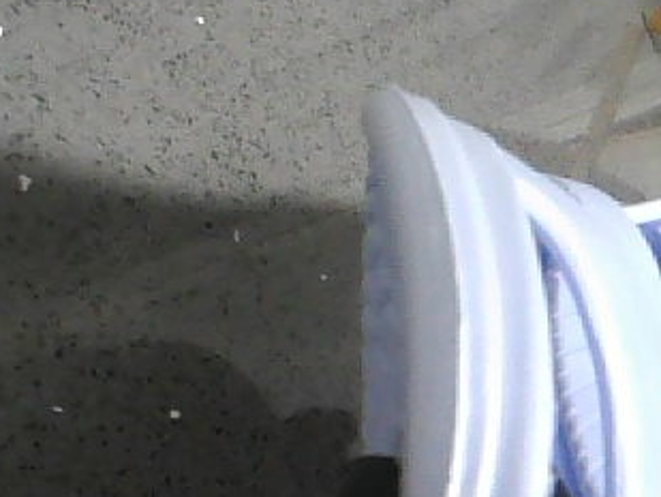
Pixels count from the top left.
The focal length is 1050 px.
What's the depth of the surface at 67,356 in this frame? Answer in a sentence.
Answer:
The distance from the camera to the surface at 67,356 is 10.3 in.
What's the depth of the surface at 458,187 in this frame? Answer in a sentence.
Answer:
The distance from the camera to the surface at 458,187 is 4.7 in.
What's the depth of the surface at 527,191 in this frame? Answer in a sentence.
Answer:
The distance from the camera to the surface at 527,191 is 5.3 in.
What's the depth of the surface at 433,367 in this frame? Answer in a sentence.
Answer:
The distance from the camera to the surface at 433,367 is 4.0 in.
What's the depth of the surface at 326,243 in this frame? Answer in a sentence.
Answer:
The distance from the camera to the surface at 326,243 is 14.5 in.
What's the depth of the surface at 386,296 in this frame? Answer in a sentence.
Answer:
The distance from the camera to the surface at 386,296 is 5.2 in.
